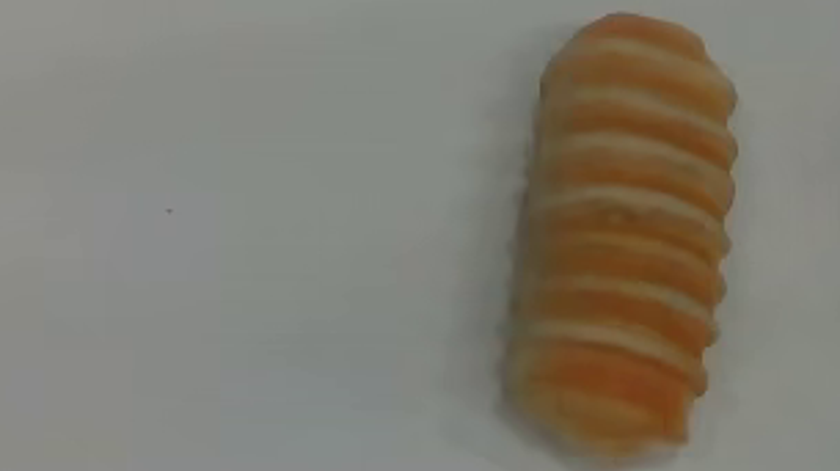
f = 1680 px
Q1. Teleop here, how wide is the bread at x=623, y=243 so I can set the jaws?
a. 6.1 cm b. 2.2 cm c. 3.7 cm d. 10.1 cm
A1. a

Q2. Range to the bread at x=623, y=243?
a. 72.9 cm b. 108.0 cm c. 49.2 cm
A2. c

